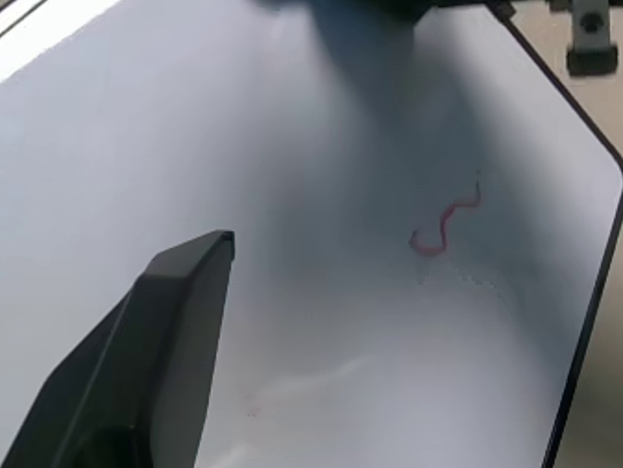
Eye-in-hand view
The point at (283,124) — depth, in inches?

10.0 in

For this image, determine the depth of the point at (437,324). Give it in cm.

27.3 cm

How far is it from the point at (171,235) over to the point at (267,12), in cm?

9.1 cm

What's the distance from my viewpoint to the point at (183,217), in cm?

22.5 cm

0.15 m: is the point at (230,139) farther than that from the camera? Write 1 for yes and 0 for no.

1

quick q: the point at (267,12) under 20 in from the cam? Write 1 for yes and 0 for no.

1

